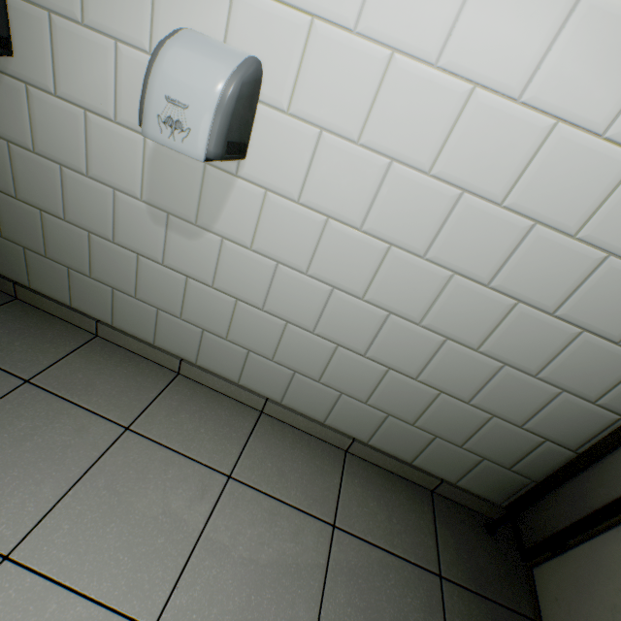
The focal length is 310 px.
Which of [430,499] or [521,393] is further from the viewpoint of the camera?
[430,499]

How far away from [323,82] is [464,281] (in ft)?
2.65

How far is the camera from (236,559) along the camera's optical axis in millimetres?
1137

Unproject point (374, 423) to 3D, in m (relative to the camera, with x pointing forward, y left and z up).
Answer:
(1.56, -0.32, -0.57)

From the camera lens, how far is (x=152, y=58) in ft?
2.89

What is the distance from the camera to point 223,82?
0.87 meters

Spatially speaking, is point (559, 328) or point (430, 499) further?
point (430, 499)

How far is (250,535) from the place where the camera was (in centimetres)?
121

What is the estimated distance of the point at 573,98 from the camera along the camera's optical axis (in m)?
0.84

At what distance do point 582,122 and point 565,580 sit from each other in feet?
5.06

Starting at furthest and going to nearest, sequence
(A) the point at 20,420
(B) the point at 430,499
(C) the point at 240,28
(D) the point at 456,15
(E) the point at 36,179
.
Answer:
(B) the point at 430,499, (E) the point at 36,179, (A) the point at 20,420, (C) the point at 240,28, (D) the point at 456,15

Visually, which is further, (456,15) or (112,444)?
(112,444)

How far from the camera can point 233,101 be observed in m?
0.89

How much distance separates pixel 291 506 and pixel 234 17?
5.86 feet

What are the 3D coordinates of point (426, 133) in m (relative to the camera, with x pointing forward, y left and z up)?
(0.95, -0.35, 0.54)

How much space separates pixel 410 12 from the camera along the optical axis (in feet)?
2.74

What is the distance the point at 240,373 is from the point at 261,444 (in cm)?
37

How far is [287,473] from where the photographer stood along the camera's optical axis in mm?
1465

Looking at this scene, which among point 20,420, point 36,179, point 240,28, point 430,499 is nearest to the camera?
point 240,28

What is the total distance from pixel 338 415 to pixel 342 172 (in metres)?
1.14

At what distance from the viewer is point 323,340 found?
1395mm

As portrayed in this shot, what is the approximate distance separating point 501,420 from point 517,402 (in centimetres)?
12

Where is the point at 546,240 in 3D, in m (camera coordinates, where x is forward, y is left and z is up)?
(1.01, -0.77, 0.23)
